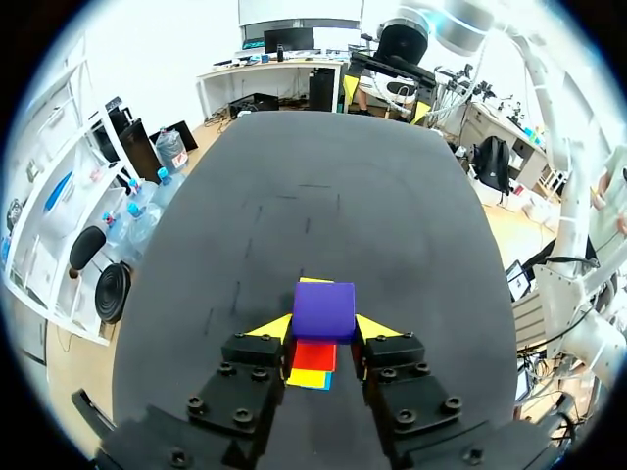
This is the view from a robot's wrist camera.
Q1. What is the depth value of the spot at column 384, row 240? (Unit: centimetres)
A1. Estimated at 31.2 centimetres.

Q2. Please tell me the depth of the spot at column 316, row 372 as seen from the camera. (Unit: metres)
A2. The spot at column 316, row 372 sits about 0.132 metres away.

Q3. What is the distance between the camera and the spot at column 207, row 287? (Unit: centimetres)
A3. About 25.6 centimetres from the camera.

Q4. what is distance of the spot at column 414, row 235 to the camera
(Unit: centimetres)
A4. Close to 31.9 centimetres.

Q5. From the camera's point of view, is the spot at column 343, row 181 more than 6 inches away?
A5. Yes

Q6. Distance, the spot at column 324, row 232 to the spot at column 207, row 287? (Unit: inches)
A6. approx 7.7 inches

